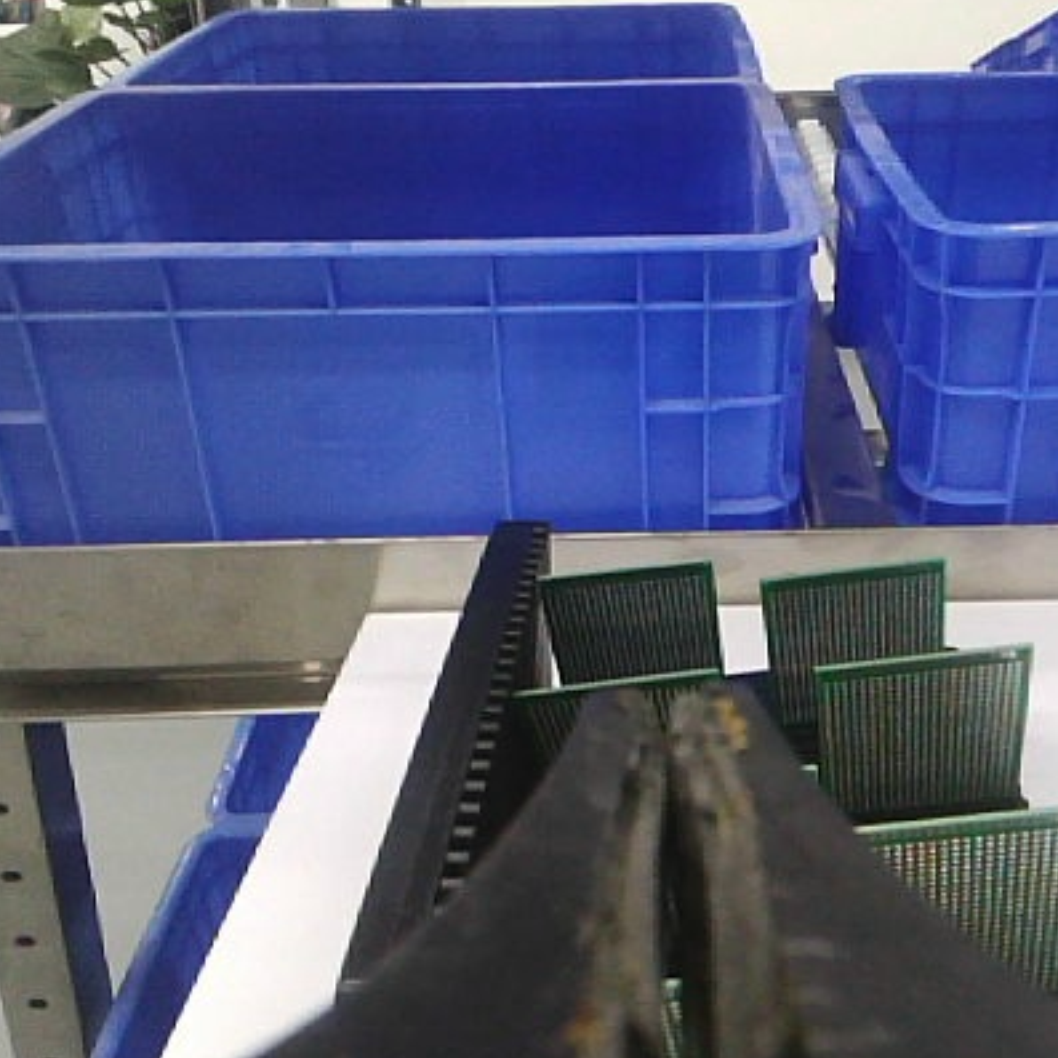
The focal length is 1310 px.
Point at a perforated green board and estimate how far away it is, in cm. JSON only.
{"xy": [918, 728], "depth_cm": 37.9}
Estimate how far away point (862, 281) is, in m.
0.725
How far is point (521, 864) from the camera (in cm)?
8.3
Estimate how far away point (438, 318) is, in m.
0.553
